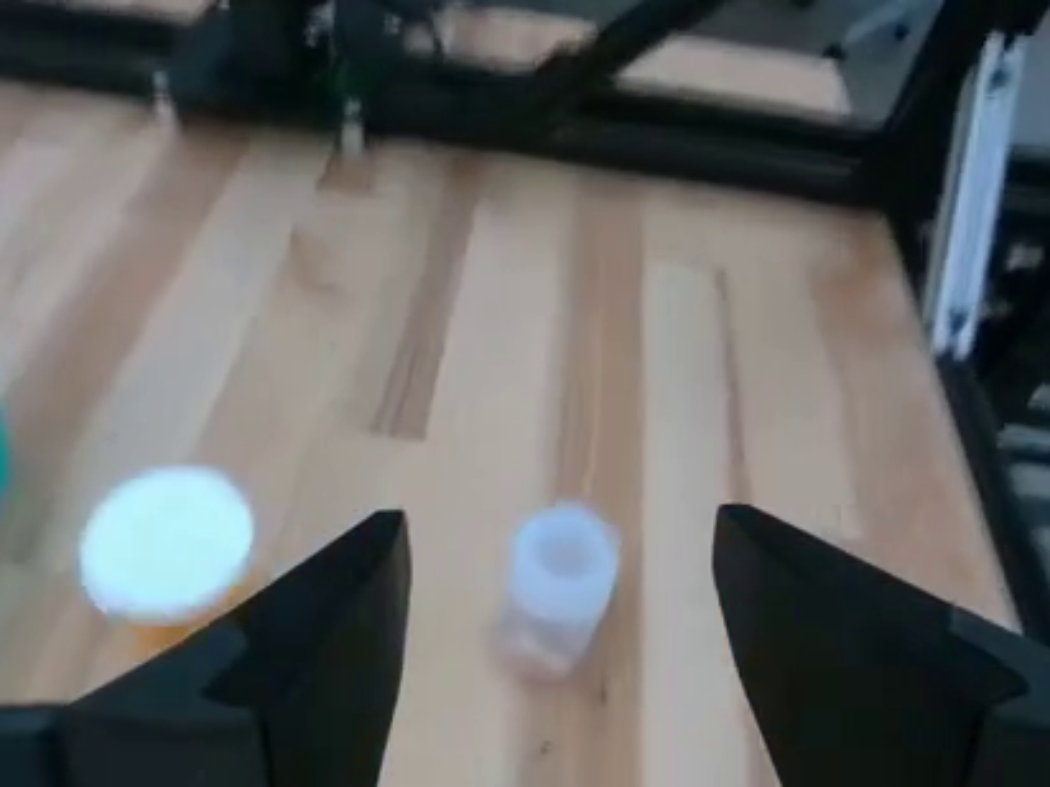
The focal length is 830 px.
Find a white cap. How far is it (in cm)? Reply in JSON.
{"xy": [164, 548], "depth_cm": 21.8}
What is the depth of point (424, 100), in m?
0.48
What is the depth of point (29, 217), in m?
0.40
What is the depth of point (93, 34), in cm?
51.1
